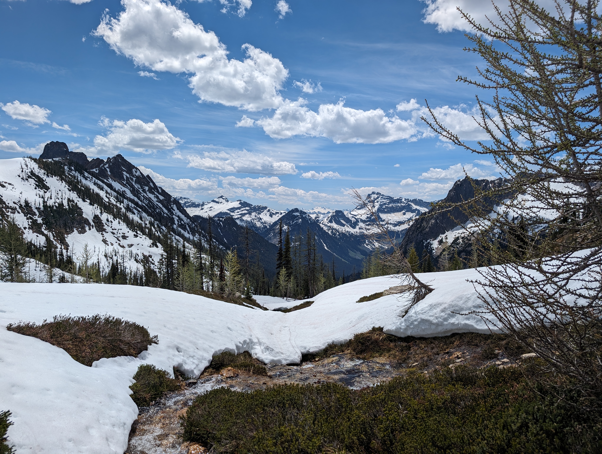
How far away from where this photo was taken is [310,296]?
2709 inches

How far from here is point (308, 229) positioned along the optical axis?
6006 centimetres

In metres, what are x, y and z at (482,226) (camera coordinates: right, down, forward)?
(2.53, -0.01, 3.84)

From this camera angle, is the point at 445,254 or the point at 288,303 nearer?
the point at 288,303

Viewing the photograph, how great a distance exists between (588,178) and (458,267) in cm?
6880

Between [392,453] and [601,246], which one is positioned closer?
[601,246]

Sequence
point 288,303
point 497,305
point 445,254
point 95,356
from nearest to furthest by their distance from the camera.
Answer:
point 497,305
point 95,356
point 288,303
point 445,254

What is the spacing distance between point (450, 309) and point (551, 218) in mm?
8196

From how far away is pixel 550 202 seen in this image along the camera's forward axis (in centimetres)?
352

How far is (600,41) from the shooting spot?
3080 mm

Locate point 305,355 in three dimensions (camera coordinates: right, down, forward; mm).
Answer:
(250, 6484, 13852)

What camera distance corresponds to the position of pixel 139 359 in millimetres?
8484

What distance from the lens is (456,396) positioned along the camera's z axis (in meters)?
5.09

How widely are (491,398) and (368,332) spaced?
9.21 metres

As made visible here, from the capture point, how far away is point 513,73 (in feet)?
11.2

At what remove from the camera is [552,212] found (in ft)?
12.3

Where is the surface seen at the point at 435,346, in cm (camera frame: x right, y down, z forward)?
(525, 463, 1070)

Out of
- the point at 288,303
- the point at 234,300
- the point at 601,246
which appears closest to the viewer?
the point at 601,246

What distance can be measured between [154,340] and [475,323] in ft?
37.9

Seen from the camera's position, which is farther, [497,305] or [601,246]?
[497,305]

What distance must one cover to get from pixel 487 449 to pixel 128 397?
275 inches

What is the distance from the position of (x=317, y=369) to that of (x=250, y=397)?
5.28 meters

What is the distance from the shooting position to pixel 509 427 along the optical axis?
378 centimetres
